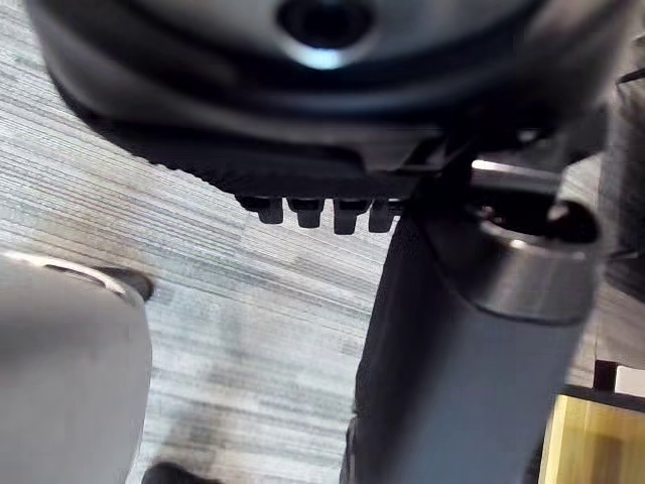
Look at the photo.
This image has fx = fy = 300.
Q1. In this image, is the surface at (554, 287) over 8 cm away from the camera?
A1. no

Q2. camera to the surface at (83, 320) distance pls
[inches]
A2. 5.8

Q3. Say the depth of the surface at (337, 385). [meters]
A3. 0.552

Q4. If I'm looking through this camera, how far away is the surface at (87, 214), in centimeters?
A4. 44.9

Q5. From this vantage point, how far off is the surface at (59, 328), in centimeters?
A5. 12.0

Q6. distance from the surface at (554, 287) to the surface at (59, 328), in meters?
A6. 0.164

